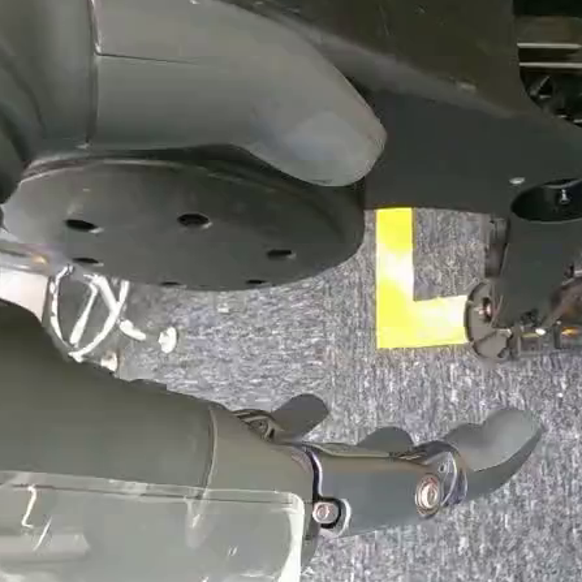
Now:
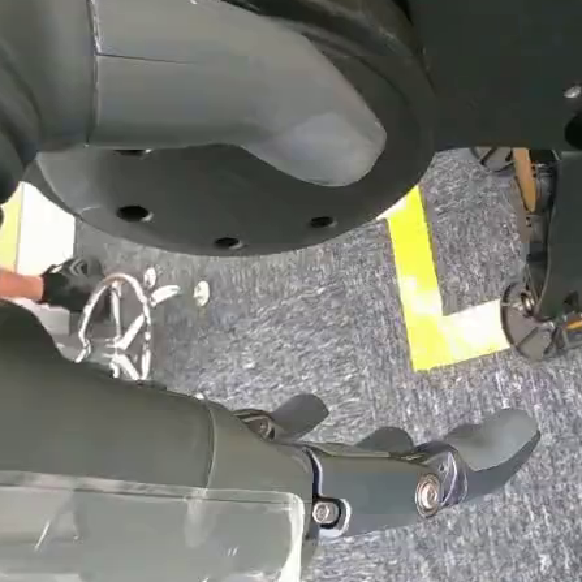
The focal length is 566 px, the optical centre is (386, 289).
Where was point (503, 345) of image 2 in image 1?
[462, 340]
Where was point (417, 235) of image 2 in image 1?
[402, 215]
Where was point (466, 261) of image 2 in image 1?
[444, 251]
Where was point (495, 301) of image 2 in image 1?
[462, 296]
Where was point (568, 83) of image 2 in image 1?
[512, 178]
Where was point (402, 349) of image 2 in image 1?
[369, 324]
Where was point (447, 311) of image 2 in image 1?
[417, 297]
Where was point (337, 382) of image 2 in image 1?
[304, 343]
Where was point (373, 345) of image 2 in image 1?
[342, 314]
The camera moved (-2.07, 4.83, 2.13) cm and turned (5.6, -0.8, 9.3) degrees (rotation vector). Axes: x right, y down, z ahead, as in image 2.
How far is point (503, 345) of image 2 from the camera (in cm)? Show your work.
Same point in image 1: (462, 340)
Lens distortion: small
With the camera's turn undone = (462, 340) rotated by (-5.6, 0.8, -9.3) degrees = (483, 382)
Parallax in y = 382 - 345 = 37 px
Pixels from centre = 382 - 289 = 93 px
Depth = (focal length × move down - pixels from centre × move ahead) / parallax = (566 × 4.83 - 93 × 2.13) / 37 = (2733.78 - 198.09) / 37 = 2535.69 / 37 = 68.5 cm
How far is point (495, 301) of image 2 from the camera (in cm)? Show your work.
Same point in image 1: (462, 296)
Lens distortion: small
With the camera's turn undone = (462, 296) rotated by (-5.6, 0.8, -9.3) degrees = (475, 338)
Parallax in y = 338 - 301 = 37 px
Pixels from centre = 338 - 289 = 49 px
Depth = (focal length × move down - pixels from centre × move ahead) / parallax = (566 × 4.83 - 49 × 2.13) / 37 = (2733.78 - 104.37) / 37 = 2629.41 / 37 = 71.1 cm
